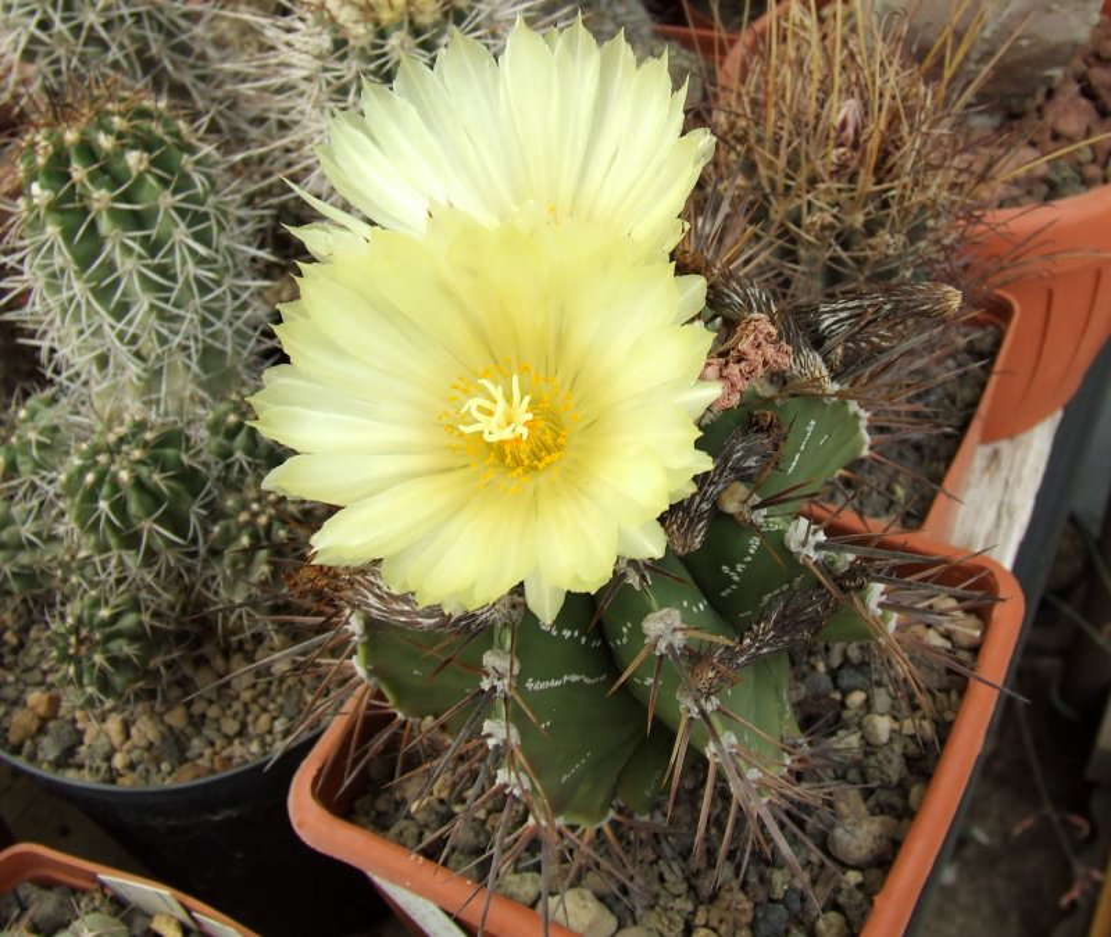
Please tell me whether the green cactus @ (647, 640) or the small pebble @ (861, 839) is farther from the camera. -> small pebble
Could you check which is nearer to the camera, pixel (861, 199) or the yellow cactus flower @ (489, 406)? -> yellow cactus flower @ (489, 406)
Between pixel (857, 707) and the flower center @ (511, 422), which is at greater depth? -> pixel (857, 707)
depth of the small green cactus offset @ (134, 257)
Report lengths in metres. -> 0.405
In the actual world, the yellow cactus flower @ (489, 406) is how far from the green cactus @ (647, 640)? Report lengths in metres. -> 0.050
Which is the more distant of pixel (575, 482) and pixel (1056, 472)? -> pixel (1056, 472)
